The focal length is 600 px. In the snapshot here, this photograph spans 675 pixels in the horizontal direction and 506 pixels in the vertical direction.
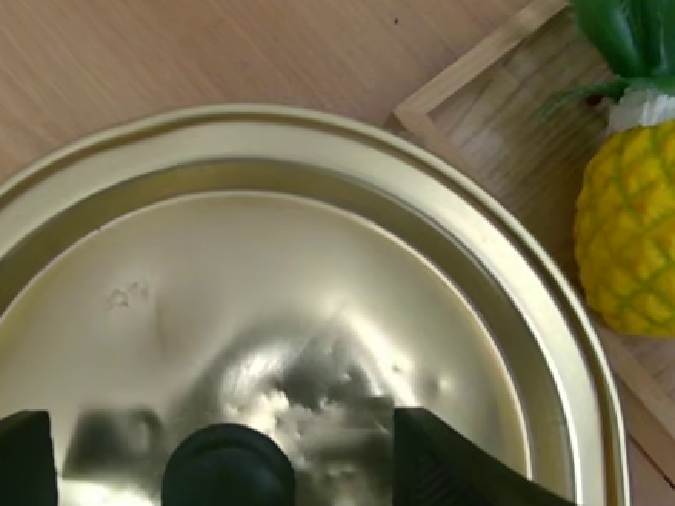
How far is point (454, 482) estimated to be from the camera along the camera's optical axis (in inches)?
3.33

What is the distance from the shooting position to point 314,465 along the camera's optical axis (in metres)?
0.13

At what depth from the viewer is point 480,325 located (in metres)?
0.14

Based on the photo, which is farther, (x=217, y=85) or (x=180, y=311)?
(x=217, y=85)

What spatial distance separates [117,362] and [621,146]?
0.482 ft

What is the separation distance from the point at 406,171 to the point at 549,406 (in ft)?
0.20

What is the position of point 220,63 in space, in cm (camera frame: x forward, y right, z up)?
(22.0, -4.3, 6.9)

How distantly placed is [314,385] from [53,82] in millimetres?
156

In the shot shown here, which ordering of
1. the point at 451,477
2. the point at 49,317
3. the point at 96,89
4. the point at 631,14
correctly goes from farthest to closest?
the point at 96,89 → the point at 631,14 → the point at 49,317 → the point at 451,477

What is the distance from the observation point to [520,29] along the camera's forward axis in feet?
0.68

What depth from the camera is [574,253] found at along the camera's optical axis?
0.21 m

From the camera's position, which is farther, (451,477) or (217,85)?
(217,85)

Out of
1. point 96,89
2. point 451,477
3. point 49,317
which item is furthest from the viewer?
point 96,89

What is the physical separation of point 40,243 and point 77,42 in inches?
4.57

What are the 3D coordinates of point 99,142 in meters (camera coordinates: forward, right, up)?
(0.133, -0.054, 0.025)

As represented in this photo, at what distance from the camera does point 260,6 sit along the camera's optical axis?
22.6 cm

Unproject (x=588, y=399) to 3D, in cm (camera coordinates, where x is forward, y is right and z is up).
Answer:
(13.7, 5.6, -3.3)

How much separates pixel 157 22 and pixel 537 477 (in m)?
0.20

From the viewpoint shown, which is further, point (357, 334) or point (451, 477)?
point (357, 334)

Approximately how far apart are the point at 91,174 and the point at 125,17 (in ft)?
0.37

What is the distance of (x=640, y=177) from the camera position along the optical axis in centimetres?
16.7

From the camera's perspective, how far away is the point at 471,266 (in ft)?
0.46

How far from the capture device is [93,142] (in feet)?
0.43
